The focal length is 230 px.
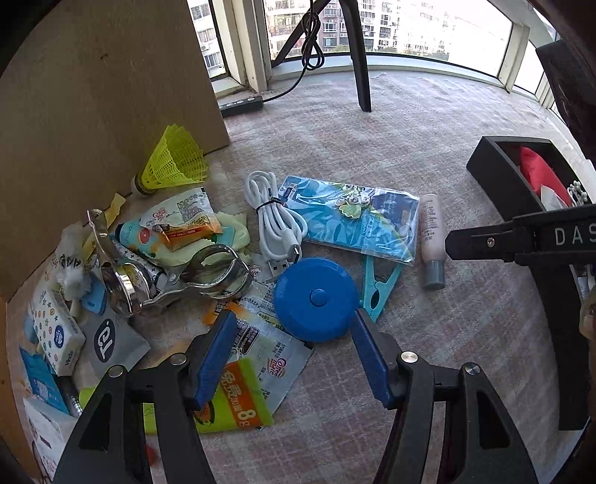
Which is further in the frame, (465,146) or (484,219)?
(465,146)

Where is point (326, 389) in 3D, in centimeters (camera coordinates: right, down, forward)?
(1.8, 7.9, 11.6)

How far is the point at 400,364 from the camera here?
0.070 metres

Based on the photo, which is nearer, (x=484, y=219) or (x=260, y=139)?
(x=484, y=219)

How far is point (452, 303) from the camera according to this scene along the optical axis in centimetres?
13.0

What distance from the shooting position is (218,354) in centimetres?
8.7

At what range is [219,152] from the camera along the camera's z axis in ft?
0.681

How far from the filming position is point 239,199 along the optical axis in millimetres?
178

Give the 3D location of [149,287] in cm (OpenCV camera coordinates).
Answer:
(-9.8, 2.3, 13.2)

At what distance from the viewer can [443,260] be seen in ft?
0.423

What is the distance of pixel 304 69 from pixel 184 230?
22.1 cm

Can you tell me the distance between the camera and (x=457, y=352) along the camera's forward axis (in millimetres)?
115

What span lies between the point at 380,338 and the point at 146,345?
0.471ft

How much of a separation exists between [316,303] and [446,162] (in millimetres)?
203

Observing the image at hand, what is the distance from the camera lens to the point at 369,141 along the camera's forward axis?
20.1cm

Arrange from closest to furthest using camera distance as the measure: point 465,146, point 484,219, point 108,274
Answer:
point 108,274, point 484,219, point 465,146

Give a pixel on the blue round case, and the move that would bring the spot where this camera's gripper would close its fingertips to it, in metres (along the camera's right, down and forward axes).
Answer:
[316, 300], offset (0.012, -0.009, -0.007)

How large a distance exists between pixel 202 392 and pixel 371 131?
10.08 inches
